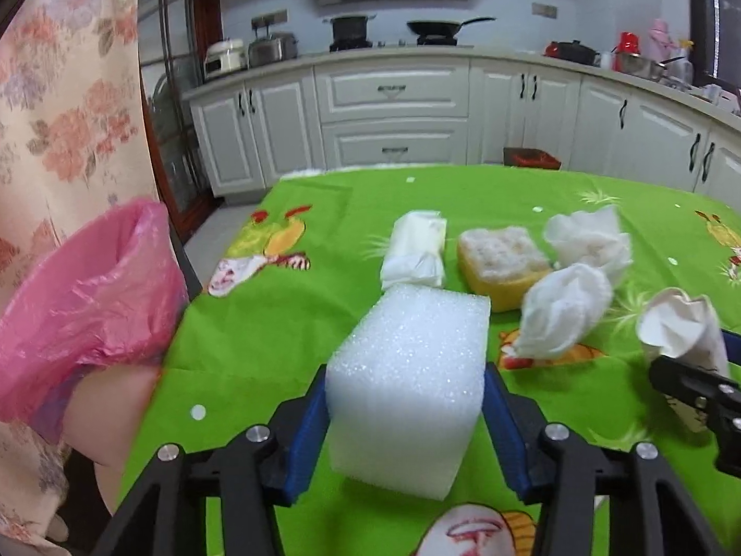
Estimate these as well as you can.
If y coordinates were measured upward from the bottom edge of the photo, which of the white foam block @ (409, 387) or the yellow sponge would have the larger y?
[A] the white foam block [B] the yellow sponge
[B] the yellow sponge
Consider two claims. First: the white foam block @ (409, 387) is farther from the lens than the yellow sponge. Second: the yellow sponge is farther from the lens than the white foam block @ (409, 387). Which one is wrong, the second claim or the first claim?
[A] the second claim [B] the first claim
[B] the first claim
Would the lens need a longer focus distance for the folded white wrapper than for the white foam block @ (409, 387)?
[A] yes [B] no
[A] yes
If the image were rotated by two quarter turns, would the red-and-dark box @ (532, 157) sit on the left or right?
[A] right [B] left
[B] left
